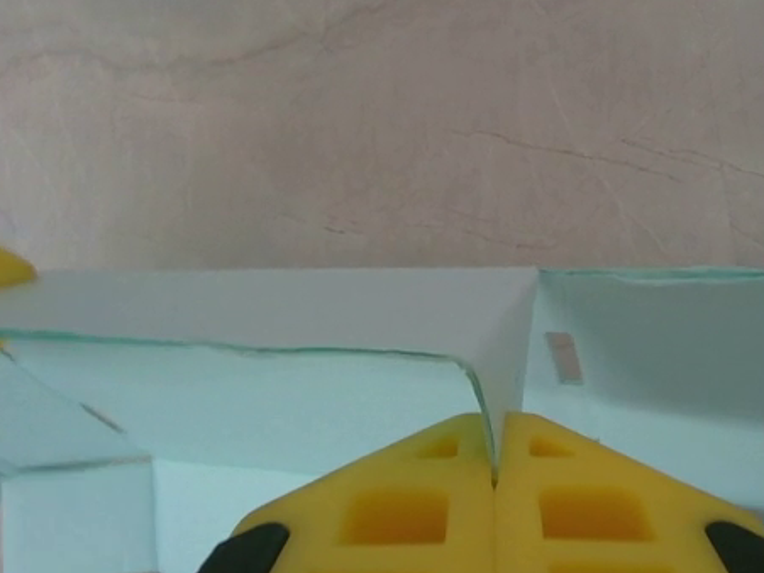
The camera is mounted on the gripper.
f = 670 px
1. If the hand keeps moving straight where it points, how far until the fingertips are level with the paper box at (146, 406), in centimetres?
6.8
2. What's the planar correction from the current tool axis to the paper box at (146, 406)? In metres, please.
0.093 left / 0.056 down
